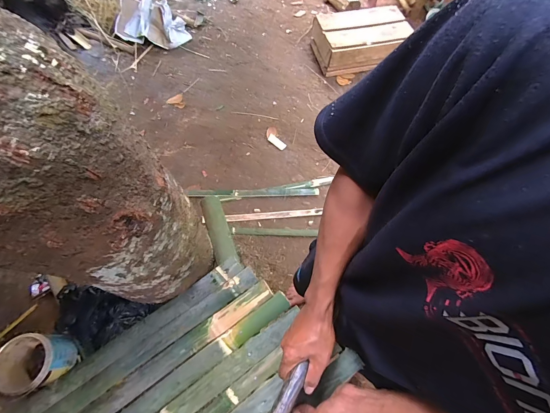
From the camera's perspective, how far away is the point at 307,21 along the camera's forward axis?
6.632ft

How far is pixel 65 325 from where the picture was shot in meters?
1.094

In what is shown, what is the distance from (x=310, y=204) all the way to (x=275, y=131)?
0.490 metres

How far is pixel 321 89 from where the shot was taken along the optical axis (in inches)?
67.94

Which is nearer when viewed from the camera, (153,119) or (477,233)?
(477,233)

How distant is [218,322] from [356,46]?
166.2cm

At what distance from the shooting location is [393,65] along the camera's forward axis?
0.768 ft

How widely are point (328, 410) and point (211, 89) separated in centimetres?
178.0

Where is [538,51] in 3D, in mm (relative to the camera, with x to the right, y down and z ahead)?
(126, -74, 133)

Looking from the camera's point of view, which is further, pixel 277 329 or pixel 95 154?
pixel 277 329

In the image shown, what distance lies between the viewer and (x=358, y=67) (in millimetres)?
1735

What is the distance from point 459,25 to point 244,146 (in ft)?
4.973

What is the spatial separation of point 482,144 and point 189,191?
144.4cm

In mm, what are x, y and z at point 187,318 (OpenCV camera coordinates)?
(-181, 230, 603)

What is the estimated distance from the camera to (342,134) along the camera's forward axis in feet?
1.061

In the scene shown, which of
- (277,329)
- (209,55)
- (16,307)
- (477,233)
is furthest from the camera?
(209,55)

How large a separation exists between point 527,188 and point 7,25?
1.196 ft

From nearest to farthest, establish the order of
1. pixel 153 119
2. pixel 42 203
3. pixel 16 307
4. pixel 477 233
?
pixel 477 233 < pixel 42 203 < pixel 16 307 < pixel 153 119

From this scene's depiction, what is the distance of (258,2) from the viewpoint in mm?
2131

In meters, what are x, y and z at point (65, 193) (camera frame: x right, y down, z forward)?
(-0.188, -0.013, 0.259)

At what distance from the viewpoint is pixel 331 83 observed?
1743 mm

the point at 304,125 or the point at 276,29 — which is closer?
the point at 304,125

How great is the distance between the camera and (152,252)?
42.1 centimetres
